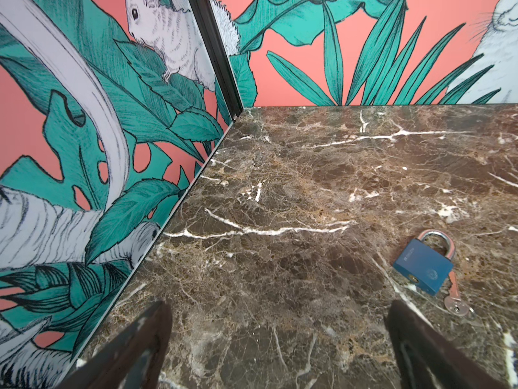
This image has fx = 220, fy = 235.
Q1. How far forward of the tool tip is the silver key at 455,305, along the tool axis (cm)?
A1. Roughly 8.2 centimeters.

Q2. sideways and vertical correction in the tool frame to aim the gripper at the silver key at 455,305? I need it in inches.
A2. The sideways and vertical offset from the gripper's axis to the silver key at 455,305 is 7.1 inches right and 4.3 inches down.

